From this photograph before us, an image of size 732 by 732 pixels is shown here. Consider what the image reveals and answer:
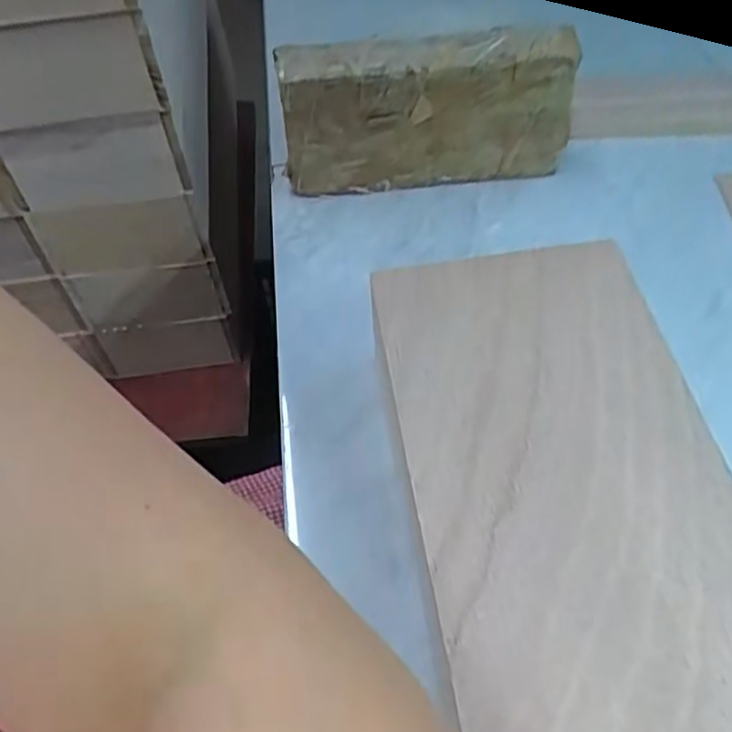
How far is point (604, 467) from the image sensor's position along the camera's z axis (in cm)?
31.8

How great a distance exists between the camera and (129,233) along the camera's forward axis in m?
0.61

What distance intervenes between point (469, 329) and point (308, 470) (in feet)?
0.43

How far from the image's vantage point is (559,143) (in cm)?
52.8

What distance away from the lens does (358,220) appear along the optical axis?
531 millimetres

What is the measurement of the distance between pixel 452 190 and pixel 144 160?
24.4 centimetres

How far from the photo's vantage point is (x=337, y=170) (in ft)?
1.73

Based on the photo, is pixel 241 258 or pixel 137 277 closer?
pixel 137 277

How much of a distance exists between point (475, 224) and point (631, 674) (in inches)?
13.56

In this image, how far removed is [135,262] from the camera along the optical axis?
0.63 meters

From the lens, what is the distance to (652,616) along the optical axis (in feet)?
0.90

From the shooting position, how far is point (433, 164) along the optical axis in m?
0.54

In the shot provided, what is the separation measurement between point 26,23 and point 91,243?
19.9 centimetres

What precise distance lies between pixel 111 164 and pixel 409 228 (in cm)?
24.4

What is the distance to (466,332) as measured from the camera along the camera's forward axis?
0.36 m

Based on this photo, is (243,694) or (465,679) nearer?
(243,694)

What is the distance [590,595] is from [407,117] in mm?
349

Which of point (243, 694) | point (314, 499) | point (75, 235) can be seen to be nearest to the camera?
point (243, 694)

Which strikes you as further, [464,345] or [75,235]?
[75,235]

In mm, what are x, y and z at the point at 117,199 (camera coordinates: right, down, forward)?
(-209, -140, 586)

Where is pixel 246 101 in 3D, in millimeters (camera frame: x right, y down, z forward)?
(-180, -400, 1055)

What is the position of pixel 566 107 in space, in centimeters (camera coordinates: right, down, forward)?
(14.5, -18.7, 50.4)

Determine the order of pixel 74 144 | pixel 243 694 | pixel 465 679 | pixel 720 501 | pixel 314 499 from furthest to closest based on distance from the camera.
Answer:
pixel 74 144, pixel 314 499, pixel 720 501, pixel 465 679, pixel 243 694
